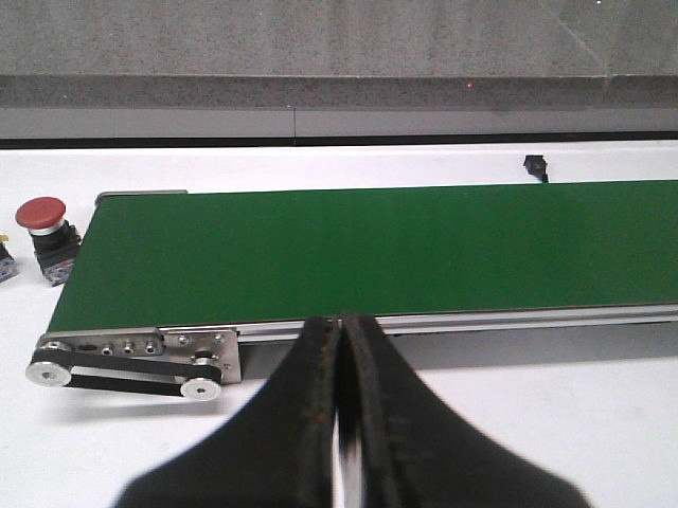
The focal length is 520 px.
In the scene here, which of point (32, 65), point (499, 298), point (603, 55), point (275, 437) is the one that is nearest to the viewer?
point (275, 437)

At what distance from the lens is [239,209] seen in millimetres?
456

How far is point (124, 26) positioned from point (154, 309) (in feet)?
1.51

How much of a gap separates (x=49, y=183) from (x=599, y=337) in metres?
0.58

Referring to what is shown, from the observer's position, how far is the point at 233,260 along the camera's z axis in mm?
409

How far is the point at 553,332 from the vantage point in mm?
452

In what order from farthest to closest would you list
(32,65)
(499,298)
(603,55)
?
(603,55), (32,65), (499,298)

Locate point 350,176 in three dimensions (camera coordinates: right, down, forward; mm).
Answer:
(12, -64, 614)

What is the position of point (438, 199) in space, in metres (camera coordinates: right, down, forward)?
(0.089, -0.028, 0.472)

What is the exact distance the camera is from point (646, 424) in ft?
1.27

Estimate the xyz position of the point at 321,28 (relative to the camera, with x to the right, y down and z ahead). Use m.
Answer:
(-0.024, -0.267, 0.688)

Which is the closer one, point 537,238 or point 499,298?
point 499,298

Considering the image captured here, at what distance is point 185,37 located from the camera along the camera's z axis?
2.142 ft

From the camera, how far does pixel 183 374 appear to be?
14.00 inches

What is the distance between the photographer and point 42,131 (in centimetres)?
62.6

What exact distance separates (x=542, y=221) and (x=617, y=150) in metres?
0.29

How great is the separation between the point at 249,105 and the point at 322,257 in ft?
0.91

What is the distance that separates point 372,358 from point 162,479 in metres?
0.05

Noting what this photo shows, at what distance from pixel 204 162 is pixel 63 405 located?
0.32 meters

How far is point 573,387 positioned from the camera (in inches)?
16.18

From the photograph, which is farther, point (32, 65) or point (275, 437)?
point (32, 65)

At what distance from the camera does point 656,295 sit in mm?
390

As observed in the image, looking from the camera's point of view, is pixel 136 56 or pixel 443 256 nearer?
pixel 443 256
